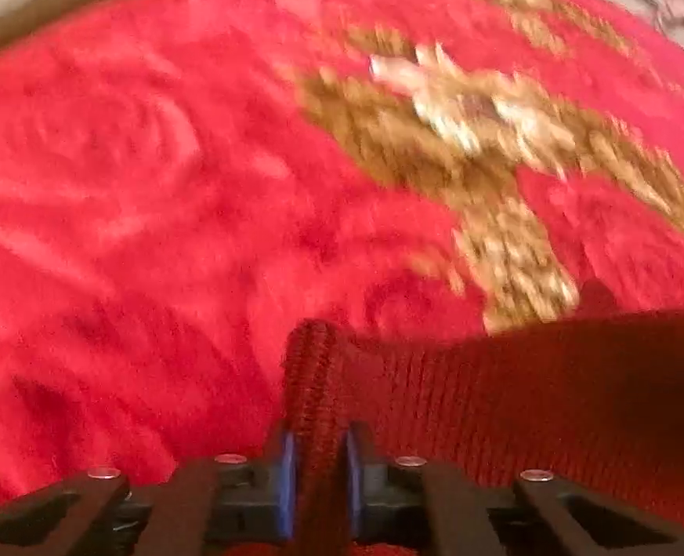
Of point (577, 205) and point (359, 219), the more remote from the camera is point (577, 205).
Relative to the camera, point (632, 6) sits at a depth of 163.6 cm.
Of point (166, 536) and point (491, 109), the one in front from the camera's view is point (166, 536).
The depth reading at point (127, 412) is 21.5 cm.
